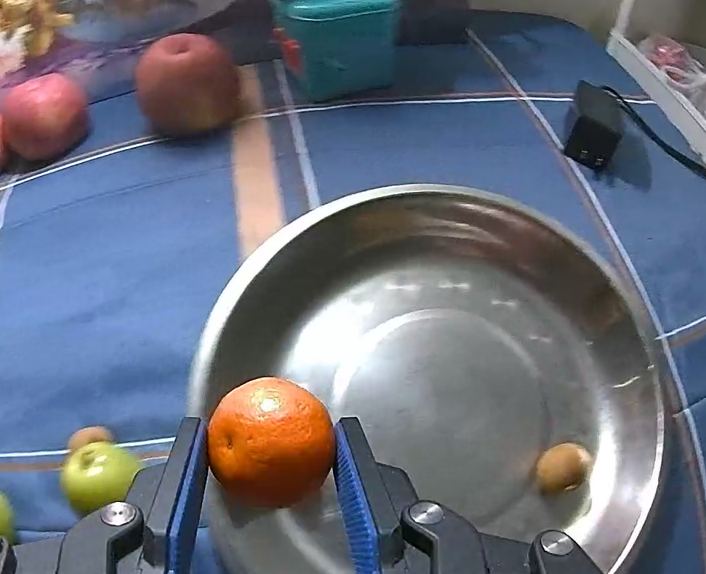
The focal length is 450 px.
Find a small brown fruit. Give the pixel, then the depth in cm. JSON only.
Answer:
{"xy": [564, 468], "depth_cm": 17.6}

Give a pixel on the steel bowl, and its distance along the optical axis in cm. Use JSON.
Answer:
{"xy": [624, 326], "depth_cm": 20.9}

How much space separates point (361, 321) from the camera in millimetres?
234

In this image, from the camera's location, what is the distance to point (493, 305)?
0.793 ft

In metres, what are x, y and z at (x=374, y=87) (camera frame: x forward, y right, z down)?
(0.330, 0.022, -0.157)

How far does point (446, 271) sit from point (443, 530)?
0.612ft

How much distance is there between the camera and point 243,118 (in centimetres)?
31.0

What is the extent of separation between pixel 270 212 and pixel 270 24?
0.646 ft

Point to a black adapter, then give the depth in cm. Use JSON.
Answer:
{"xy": [593, 126], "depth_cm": 27.7}

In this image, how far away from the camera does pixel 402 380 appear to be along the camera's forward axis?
0.720ft

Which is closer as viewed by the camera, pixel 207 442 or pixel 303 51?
pixel 207 442

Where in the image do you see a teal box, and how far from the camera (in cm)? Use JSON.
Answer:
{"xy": [337, 35], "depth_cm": 27.8}

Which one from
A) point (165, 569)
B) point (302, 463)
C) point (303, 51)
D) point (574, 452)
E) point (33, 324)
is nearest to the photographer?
point (165, 569)

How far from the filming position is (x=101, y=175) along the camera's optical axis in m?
0.28

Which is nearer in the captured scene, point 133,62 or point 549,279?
point 549,279

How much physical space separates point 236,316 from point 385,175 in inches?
5.57

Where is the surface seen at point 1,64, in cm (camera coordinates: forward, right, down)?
(27.0, -29.9, -21.2)

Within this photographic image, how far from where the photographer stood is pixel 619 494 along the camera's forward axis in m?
0.18

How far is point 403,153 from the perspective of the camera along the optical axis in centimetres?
29.6

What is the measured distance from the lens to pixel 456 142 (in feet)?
1.00

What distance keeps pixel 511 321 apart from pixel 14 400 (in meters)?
0.29
